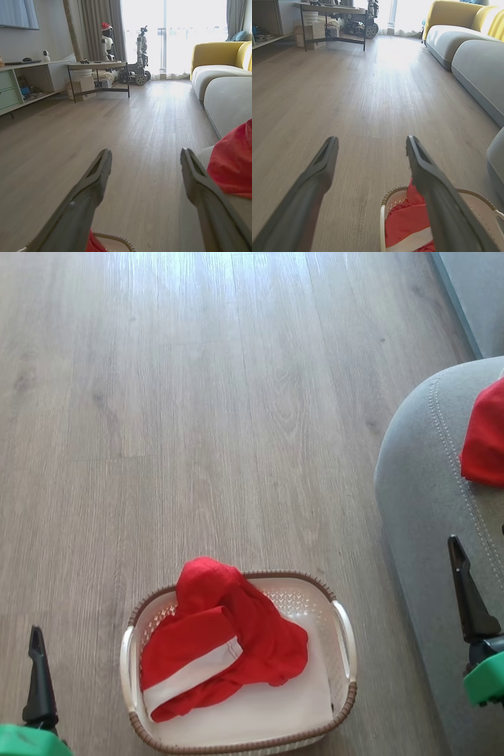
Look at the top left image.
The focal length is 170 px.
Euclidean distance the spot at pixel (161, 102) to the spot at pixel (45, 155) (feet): 5
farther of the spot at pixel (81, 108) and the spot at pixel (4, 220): spot at pixel (81, 108)
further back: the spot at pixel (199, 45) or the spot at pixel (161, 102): spot at pixel (199, 45)
